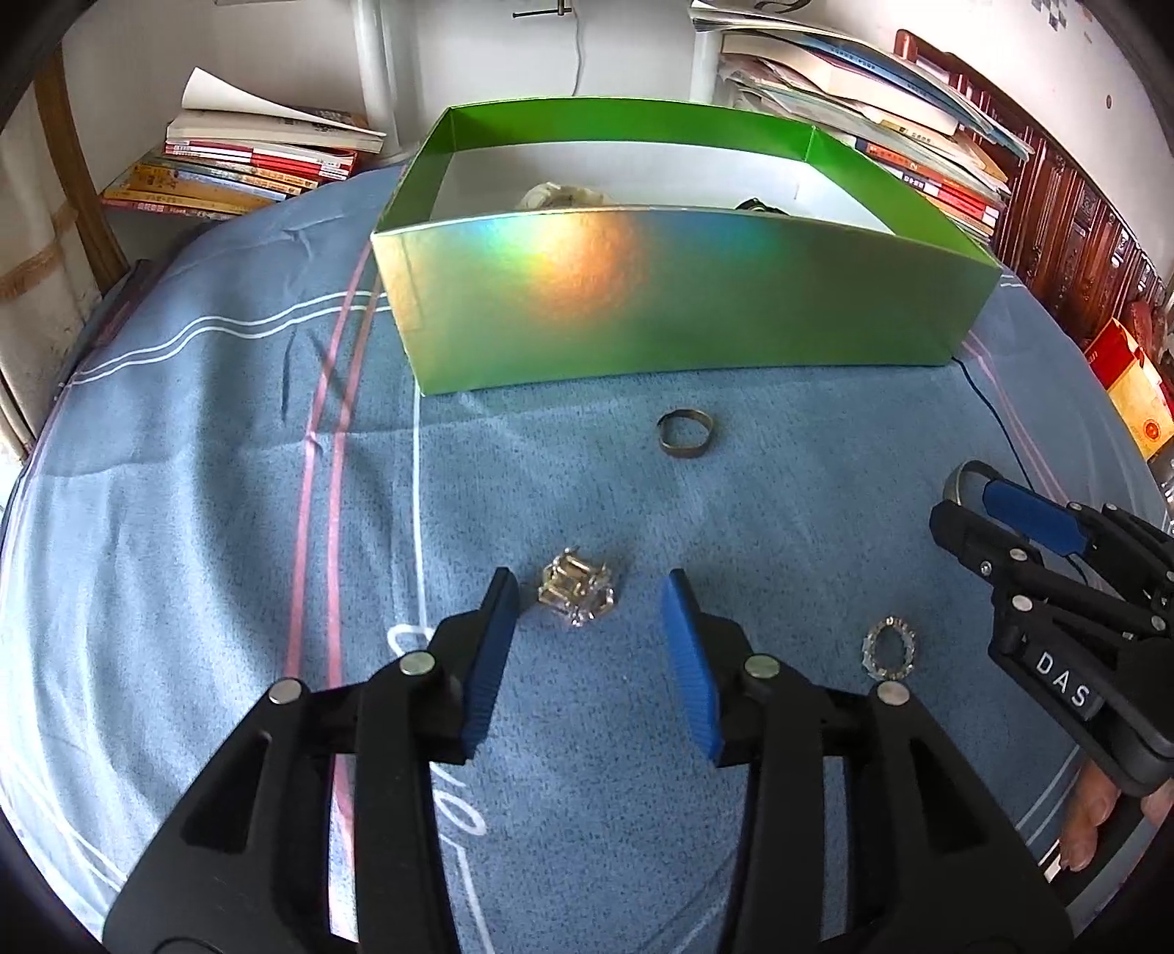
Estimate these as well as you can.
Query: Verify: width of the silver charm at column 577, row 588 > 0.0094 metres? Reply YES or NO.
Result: YES
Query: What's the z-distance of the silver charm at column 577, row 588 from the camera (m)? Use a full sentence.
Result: In this image, the depth of the silver charm at column 577, row 588 is roughly 0.123 metres.
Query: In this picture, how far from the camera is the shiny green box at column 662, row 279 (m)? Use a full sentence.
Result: The camera is separated from the shiny green box at column 662, row 279 by 0.135 metres.
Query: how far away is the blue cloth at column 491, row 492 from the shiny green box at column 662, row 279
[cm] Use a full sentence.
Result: The distance of the shiny green box at column 662, row 279 from the blue cloth at column 491, row 492 is about 8.8 centimetres.
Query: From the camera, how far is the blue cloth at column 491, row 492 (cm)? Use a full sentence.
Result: The blue cloth at column 491, row 492 appears at a camera distance of 14.5 centimetres.
